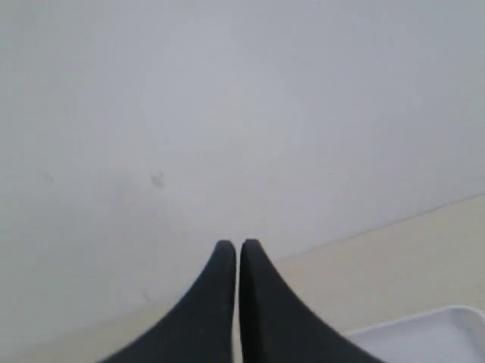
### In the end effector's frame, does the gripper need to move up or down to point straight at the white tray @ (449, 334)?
Down.

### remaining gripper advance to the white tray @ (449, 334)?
~20.8 centimetres.

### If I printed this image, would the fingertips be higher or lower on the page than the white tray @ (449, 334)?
Higher.

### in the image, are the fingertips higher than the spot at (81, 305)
Yes.

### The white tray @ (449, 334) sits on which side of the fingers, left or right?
Right.

